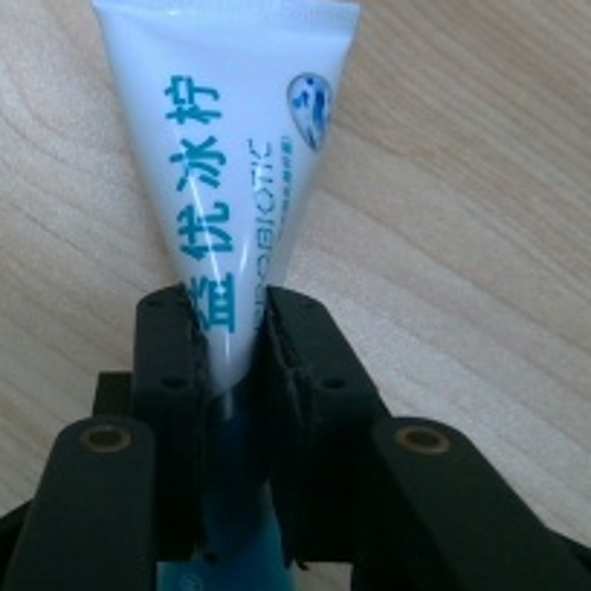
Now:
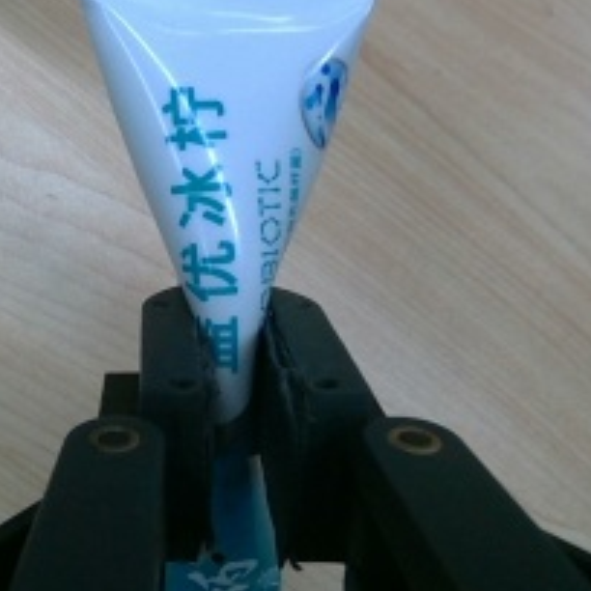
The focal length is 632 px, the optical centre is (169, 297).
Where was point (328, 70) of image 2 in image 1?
moved
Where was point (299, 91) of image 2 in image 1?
moved
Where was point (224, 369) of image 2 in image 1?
moved
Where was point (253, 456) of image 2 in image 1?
moved
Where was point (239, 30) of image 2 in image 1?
moved
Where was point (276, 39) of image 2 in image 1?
moved
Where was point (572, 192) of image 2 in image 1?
out of view
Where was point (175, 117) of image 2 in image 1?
moved
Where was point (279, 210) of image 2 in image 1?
moved
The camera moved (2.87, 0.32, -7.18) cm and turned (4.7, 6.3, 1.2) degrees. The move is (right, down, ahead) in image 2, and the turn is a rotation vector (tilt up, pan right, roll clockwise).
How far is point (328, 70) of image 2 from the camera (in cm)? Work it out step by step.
Same point in image 1: it moved, so can't triangulate
Depth ≈ 8.3 cm
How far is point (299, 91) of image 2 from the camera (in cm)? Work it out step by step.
Same point in image 1: it moved, so can't triangulate
Depth ≈ 8.3 cm
